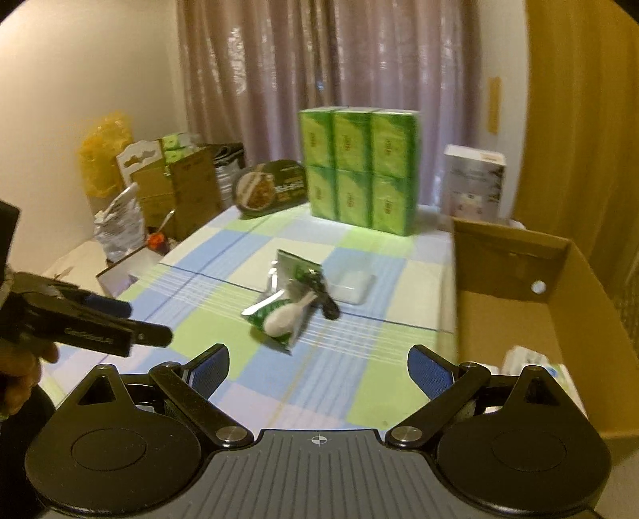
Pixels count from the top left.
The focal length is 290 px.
Looking through the camera, the point at (478, 349) is about thirty-six centimetres away.
The camera sees the point at (425, 33) at a depth of ninety-nine centimetres.
Taking the point at (492, 344) as the reference, the point at (564, 175) is farther away by seventeen centimetres.
Along the camera's viewing axis, the point at (280, 129) is one hundred fifty-one centimetres out.
The point at (243, 80) lies at roughly one hundred forty-three centimetres from the camera.
